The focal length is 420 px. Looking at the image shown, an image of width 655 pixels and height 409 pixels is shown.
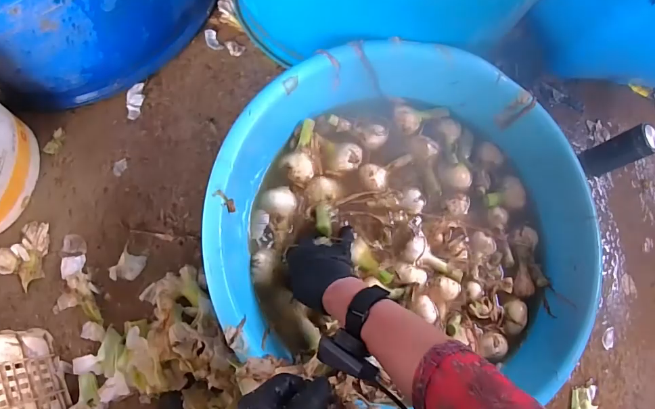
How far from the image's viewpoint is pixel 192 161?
688 mm

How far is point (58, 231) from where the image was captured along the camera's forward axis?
63.6 cm

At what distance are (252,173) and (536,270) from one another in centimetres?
44.8

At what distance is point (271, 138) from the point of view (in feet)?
1.885

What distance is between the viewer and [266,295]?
1.796 feet

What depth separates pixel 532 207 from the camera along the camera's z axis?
621 mm

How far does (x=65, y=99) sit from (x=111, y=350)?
0.495 m

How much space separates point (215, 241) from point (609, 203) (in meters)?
0.781

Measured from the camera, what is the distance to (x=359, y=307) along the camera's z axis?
419mm

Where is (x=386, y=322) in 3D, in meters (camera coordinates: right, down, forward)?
(0.059, 0.114, 0.397)

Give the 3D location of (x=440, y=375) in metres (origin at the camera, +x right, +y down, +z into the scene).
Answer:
(0.097, 0.137, 0.316)

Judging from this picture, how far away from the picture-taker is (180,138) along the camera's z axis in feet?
2.298

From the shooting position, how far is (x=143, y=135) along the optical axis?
0.698 metres

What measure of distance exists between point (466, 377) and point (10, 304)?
76.2 centimetres

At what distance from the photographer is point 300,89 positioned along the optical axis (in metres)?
0.551

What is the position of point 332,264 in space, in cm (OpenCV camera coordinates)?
(0.6, 7.4, 51.3)
